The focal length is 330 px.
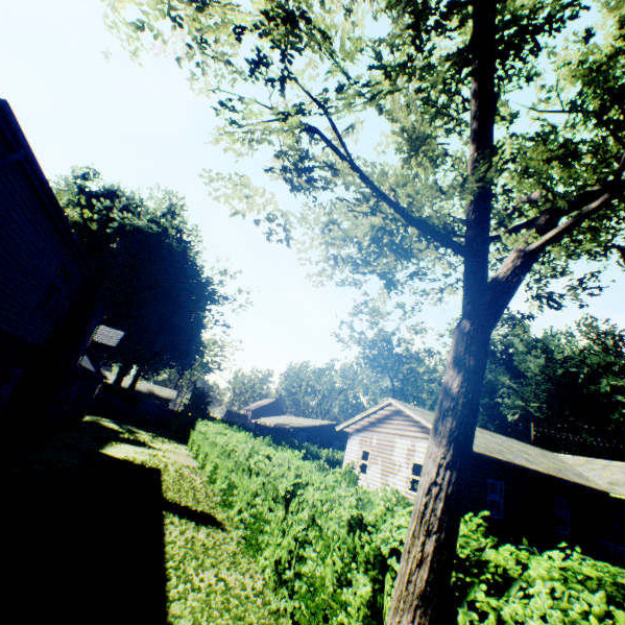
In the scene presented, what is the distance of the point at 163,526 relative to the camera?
871cm

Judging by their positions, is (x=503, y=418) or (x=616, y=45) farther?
(x=503, y=418)

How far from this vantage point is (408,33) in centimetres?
363

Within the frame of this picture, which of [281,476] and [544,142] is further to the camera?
[281,476]

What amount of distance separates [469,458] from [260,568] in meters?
6.37

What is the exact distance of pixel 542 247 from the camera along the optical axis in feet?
15.9

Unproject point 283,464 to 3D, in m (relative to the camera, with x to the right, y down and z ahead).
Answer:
(-0.76, 4.01, 8.86)

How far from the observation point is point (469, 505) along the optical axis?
1506 centimetres

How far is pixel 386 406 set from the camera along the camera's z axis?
21500mm

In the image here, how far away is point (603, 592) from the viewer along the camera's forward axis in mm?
2643

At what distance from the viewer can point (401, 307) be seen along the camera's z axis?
44895 mm

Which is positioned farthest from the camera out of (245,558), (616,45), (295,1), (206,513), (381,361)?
(381,361)

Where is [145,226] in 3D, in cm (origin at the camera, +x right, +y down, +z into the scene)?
(-2115, -1090, 4289)

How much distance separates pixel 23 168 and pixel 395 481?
20.0 meters

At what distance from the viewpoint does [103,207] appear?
160 feet

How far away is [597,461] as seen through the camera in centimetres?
2237

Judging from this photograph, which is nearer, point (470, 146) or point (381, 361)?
point (470, 146)

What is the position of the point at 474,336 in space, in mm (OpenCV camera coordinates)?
(2108, 310, 4291)

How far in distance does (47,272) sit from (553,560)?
46.3 feet

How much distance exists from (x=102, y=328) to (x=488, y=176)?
1124 inches

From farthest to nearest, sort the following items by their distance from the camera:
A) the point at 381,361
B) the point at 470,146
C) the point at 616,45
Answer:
the point at 381,361, the point at 616,45, the point at 470,146

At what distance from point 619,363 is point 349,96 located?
7391cm

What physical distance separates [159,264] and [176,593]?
4387 centimetres
